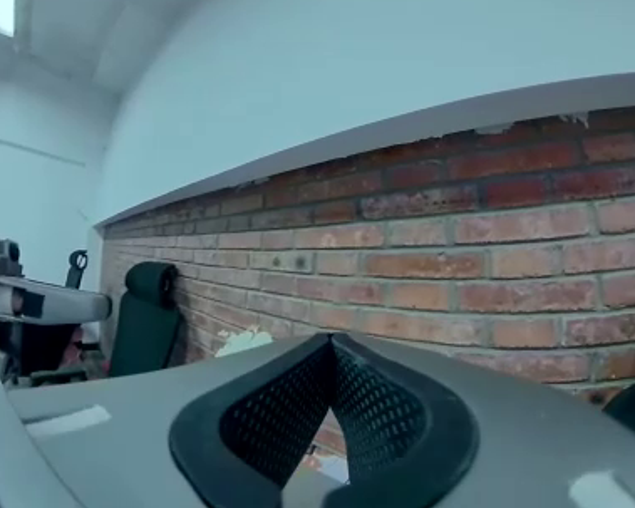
Assess if the spot at pixel (501, 160) is at a larger distance from the camera than the spot at pixel (138, 138). Return JSON.
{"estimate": false}
Which one is closer to the lens, the spot at pixel (247, 215) or the spot at pixel (265, 51), in this image? Return JSON.
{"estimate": "spot at pixel (265, 51)"}
Of the spot at pixel (119, 29) and the spot at pixel (382, 319), which is a longer way from the camera? Return JSON.
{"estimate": "spot at pixel (119, 29)"}
Tell me the distance from the viewpoint to the spot at pixel (526, 321). (Unit: metres) Return JSON.
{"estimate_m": 0.332}
